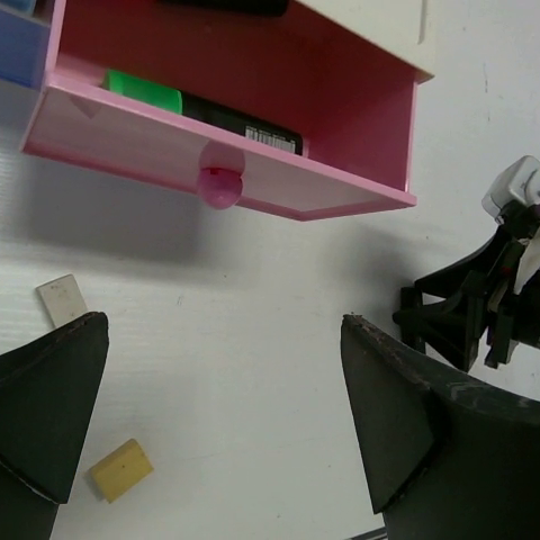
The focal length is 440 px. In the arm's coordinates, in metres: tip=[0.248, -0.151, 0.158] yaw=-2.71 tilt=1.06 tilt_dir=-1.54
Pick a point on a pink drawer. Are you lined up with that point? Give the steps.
Pink drawer: pixel (297, 72)
Where the gripper would land if it went straight down: (95, 310)
Offset right in the picture ≈ 0.076 m
Offset up in the picture ≈ 0.128 m
Picture right, in the arm's axes = (cos(yaw), sin(yaw)) = (cos(-2.71), sin(-2.71)) = (-0.908, -0.418)
Picture up, in the arm's axes = (-sin(yaw), cos(yaw)) = (0.418, -0.908)
Move = offset right × picture right + offset up × picture up = 0.076 × (-0.908, -0.418) + 0.128 × (0.418, -0.908) = (-0.016, -0.148) m
Goal = tip + move = (0.248, -0.151) + (-0.016, -0.148) = (0.232, -0.299) m
Distance to move = √((-0.016)² + (-0.148)²) = 0.149 m
Lined up (within 0.02 m)? 0.149 ≥ 0.02, so no
